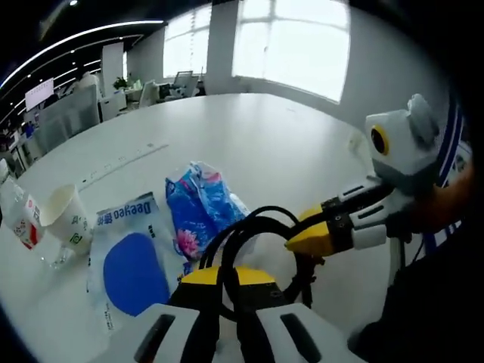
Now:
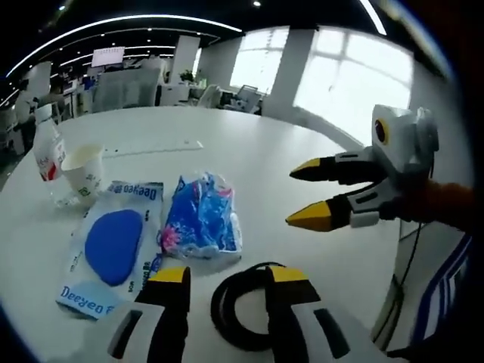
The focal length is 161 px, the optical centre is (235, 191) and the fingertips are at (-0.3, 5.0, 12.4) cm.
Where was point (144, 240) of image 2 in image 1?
[162, 256]
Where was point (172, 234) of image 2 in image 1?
[188, 237]
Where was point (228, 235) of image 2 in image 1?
[238, 216]
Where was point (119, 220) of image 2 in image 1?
[126, 249]
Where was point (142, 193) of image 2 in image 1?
[136, 212]
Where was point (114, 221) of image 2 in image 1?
[123, 253]
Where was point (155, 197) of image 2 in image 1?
[150, 210]
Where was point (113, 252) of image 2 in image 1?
[140, 287]
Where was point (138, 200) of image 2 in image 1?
[135, 219]
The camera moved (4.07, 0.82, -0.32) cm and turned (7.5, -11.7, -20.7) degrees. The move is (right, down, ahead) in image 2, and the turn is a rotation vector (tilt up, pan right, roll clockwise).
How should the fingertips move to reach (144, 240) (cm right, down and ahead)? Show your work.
In image 1: (162, 256)
Lens distortion: too large to triangulate
Estimated depth ≈ 18.8 cm
Right of the camera ≈ -12.5 cm
Down from the camera ≈ 6.7 cm
Offset = (right, down, depth) - fingertips = (-12.5, 6.7, 18.8) - (-0.3, 5.0, 12.4) = (-12.2, 1.7, 6.4) cm
Would the fingertips close on that exact spot? no
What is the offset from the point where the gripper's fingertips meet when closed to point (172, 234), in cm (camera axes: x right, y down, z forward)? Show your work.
In image 1: (188, 237)
Lens distortion: small
With the camera's turn undone = (188, 237) rotated by (-7.5, 11.7, 20.7) degrees = (204, 244)
Shift in x = 204 - 172 = 32 px
Pixels from centre = 204 - 235 = -31 px
Depth = (focal length * move right - pixels from centre * move ahead) / shift = (161 * 4.07 - (-31) * (-0.32)) / 32 = (655.27 - 9.92) / 32 = 645.35 / 32 = 20.2 cm
Right of the camera ≈ -8.6 cm
Down from the camera ≈ 5.8 cm
Offset = (right, down, depth) - fingertips = (-8.6, 5.8, 20.2) - (-0.3, 5.0, 12.4) = (-8.3, 0.8, 7.8) cm
Would the fingertips close on that exact spot? no
